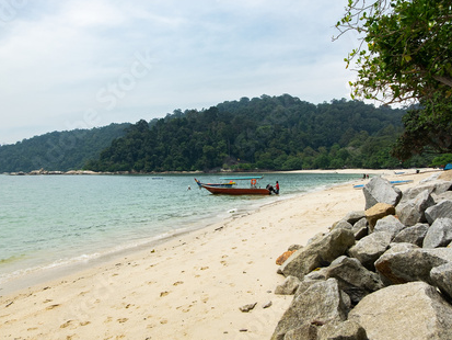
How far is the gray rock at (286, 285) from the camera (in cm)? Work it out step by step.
Endpoints: (274, 293), (300, 280)
True size: about 39.8 cm
Size in the image = sqrt((300 - 274)^2 + (293 - 280)^2) = 29 px
Focal length: about 330 px
Depth = focal length * true size / size in the image = 330 * 39.8 / 29 = 452.9 cm
